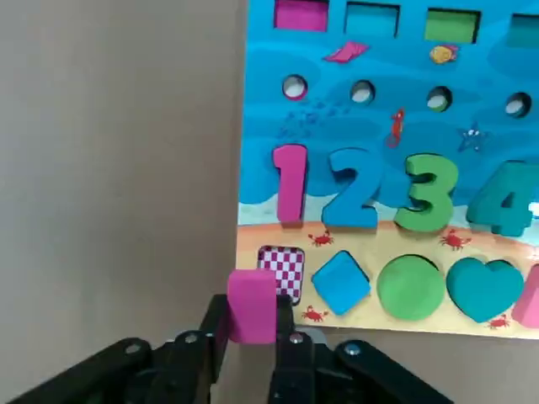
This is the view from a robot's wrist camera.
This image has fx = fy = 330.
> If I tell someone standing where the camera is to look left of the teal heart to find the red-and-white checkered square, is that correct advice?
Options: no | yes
yes
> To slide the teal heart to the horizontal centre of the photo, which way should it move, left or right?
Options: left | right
left
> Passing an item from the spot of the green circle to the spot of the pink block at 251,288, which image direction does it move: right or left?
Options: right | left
left
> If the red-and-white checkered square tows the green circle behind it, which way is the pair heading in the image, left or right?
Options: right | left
left
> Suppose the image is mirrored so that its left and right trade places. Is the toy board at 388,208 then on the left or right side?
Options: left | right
left
